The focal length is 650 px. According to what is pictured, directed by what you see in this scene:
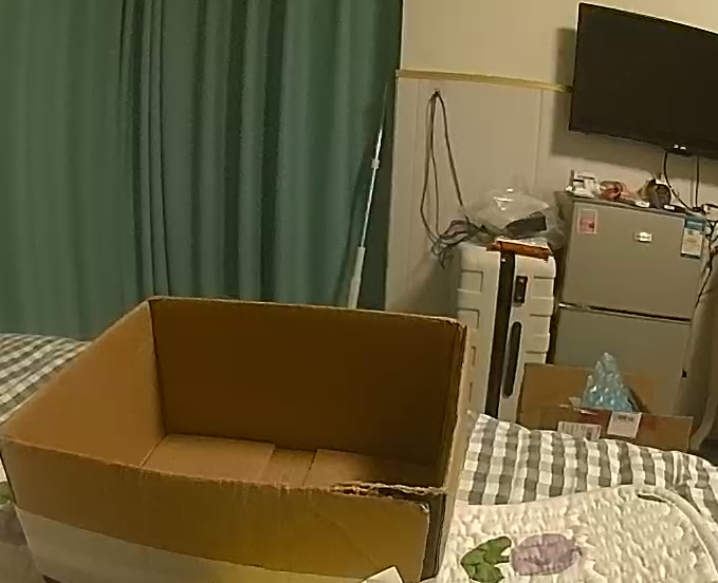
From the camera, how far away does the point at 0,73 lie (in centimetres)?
146.9

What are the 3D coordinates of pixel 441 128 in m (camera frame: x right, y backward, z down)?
(0.260, -2.085, -0.542)

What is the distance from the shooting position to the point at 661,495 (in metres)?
0.374

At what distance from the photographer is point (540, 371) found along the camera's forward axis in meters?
1.730

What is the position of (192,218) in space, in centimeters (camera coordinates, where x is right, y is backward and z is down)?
(-59.0, -230.2, -28.1)

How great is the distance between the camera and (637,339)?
1717 millimetres

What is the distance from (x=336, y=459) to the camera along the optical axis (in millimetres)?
443

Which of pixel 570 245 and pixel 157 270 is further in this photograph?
pixel 157 270

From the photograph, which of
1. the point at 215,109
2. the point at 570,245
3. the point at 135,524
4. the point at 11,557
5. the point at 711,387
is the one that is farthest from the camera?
the point at 215,109

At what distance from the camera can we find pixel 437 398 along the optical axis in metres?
0.428

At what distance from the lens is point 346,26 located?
2.104 m

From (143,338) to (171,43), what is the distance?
6.695ft

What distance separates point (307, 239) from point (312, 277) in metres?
0.136

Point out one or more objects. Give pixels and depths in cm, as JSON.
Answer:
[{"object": "small fridge", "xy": [630, 274], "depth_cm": 168.9}]

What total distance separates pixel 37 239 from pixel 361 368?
1.578m

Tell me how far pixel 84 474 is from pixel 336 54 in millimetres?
2066

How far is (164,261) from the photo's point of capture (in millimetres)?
2318

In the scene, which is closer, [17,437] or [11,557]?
[17,437]
